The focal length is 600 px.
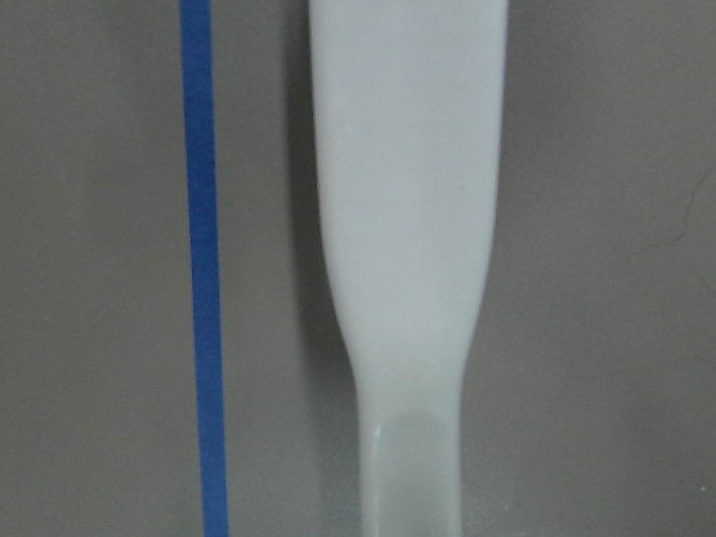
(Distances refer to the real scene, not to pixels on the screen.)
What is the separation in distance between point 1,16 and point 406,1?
0.15 meters

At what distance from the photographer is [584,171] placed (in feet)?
0.69

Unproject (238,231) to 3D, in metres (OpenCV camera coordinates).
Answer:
(-0.042, -0.013, 0.211)

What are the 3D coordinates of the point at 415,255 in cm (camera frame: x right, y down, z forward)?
(1.2, -0.3, 12.2)

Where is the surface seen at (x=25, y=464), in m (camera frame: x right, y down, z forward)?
(-0.130, 0.076, 0.233)

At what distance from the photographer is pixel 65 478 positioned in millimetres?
235

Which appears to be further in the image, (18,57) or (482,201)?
(18,57)

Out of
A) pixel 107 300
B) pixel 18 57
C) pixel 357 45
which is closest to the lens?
pixel 357 45

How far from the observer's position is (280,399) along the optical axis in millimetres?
229

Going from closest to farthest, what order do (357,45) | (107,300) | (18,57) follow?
(357,45)
(18,57)
(107,300)

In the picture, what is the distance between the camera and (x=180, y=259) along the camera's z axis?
0.21 metres

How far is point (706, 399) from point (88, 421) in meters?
0.24

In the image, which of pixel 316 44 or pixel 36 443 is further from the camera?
pixel 36 443

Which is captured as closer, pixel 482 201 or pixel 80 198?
pixel 482 201

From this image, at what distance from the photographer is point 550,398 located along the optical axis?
0.23 meters

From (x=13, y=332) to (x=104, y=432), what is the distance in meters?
0.05

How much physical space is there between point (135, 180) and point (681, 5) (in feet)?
0.63

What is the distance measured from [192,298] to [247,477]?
0.08 metres

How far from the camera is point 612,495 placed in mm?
244

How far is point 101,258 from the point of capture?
0.21 meters

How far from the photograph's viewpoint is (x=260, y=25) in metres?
0.19

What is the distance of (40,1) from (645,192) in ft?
0.70

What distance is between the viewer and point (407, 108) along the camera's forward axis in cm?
11.7
